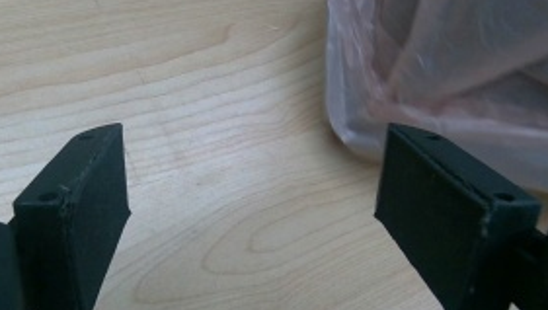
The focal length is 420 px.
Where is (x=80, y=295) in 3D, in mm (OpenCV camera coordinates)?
(-35, 26, 74)

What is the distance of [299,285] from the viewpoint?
0.585 ft

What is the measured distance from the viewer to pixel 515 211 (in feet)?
0.25

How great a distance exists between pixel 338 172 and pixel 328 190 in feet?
0.04

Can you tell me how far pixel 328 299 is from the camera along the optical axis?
0.18 metres

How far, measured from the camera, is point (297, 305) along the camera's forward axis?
0.17 meters

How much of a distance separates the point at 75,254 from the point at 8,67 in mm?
169

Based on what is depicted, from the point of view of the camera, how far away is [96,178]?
8.3 centimetres

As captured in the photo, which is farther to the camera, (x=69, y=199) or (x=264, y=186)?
(x=264, y=186)

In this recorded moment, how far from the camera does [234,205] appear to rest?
7.47 inches

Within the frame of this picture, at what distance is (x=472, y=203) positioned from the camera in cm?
7.9

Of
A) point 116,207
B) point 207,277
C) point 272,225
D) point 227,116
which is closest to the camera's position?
point 116,207

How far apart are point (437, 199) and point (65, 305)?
0.244ft

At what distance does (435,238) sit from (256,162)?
0.404 feet

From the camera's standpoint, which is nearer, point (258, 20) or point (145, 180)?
point (145, 180)

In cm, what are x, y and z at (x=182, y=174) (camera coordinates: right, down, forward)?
(-4.2, 0.9, 19.1)

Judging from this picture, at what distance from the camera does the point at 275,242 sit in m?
0.19

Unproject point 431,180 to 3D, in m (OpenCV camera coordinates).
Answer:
(0.032, 0.005, 0.091)

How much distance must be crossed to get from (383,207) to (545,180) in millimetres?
116

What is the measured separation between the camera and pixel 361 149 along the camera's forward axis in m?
0.22

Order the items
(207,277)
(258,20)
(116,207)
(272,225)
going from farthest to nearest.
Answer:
(258,20)
(272,225)
(207,277)
(116,207)

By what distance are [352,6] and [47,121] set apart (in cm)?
16.4

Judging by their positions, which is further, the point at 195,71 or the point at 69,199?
the point at 195,71
